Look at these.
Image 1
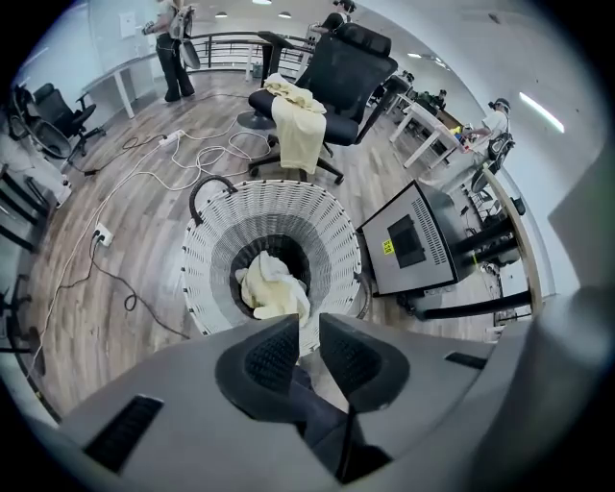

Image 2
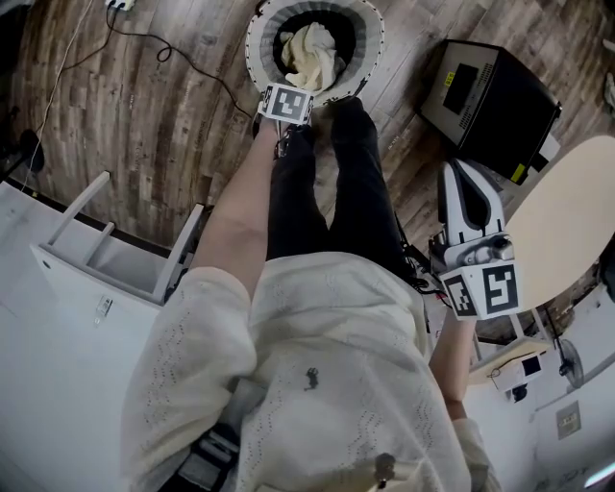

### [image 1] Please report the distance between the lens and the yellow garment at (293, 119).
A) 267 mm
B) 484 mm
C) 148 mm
B) 484 mm

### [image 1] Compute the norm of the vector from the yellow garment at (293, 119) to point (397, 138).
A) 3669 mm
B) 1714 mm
A) 3669 mm

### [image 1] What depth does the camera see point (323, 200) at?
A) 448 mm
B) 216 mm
A) 448 mm

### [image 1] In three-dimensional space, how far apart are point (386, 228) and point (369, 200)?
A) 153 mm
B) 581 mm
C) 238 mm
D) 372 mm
B) 581 mm

